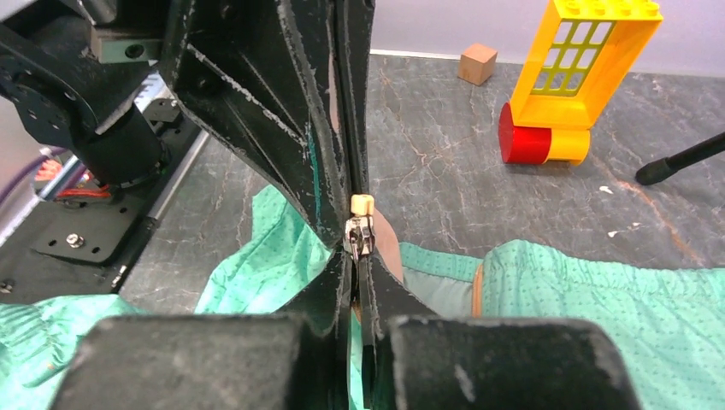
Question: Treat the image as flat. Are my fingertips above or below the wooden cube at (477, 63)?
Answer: below

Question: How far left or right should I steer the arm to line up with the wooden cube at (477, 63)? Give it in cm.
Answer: 12.8 right

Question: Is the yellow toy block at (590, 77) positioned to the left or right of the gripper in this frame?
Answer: right

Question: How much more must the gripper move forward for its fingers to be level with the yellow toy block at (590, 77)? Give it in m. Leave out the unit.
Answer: 0.180

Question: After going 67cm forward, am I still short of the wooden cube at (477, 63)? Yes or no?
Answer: no

